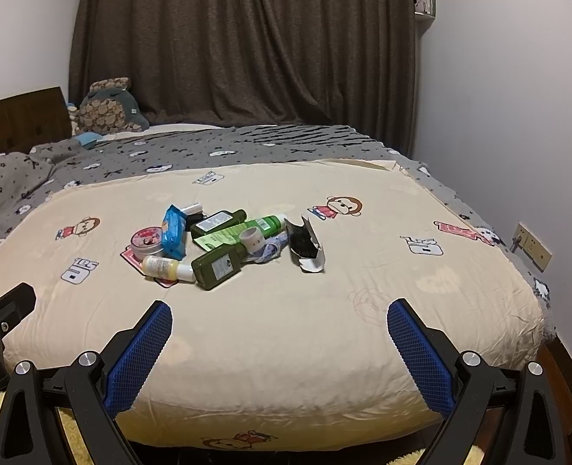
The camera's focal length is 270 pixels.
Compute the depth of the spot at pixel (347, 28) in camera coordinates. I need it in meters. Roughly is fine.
1.4 m
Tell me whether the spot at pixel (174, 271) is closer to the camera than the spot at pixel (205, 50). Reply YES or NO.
YES
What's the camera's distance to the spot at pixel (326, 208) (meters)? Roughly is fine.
0.6 m
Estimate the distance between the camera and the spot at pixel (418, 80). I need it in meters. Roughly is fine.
1.6 m
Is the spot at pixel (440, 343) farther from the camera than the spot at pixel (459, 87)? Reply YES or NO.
NO
